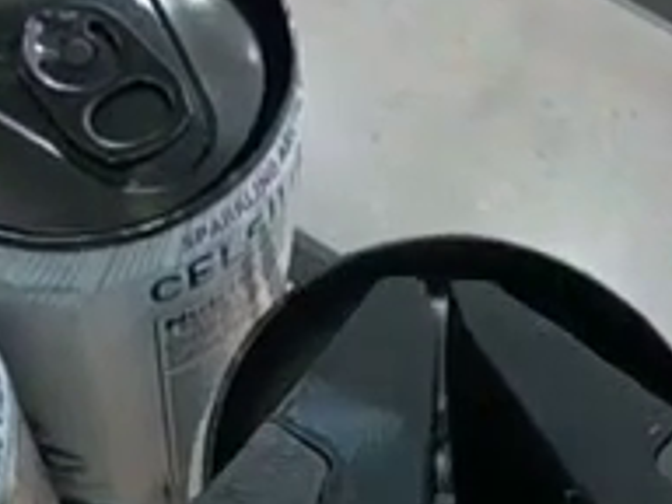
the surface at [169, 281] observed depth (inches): 5
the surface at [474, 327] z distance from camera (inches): 4
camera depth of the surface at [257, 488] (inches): 3
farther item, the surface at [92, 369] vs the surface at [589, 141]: surface at [589, 141]
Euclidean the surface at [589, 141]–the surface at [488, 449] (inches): 58
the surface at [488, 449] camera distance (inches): 4
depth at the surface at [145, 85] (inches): 5
